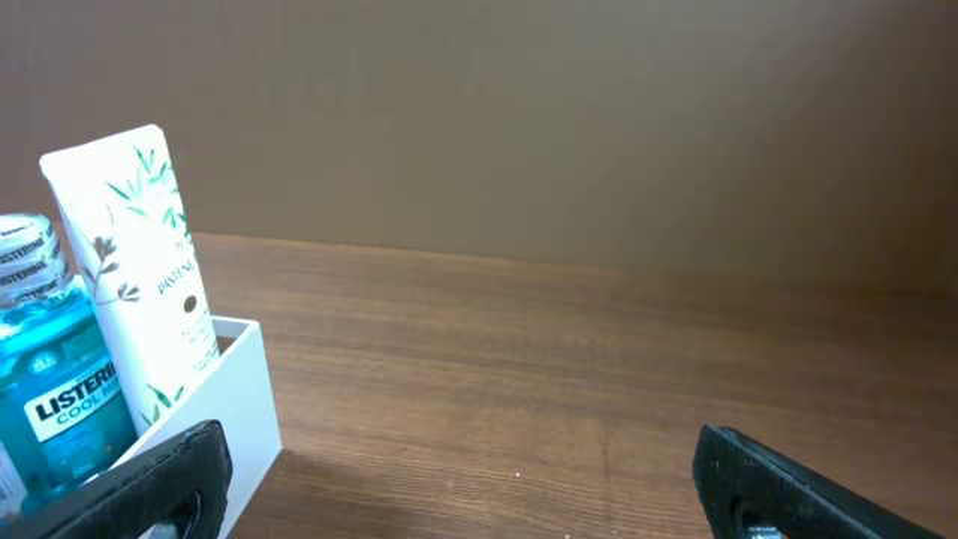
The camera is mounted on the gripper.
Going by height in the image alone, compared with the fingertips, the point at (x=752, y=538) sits lower.
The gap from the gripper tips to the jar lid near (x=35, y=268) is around 23 cm.
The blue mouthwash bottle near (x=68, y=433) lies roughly 25 cm from the fingertips.
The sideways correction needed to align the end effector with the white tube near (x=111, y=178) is 16 cm left.
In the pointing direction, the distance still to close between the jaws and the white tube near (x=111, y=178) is 13 cm.
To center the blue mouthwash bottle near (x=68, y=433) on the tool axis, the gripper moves 20 cm left and 10 cm down.
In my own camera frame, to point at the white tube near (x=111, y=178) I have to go up.
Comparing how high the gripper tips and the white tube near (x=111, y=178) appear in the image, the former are lower.
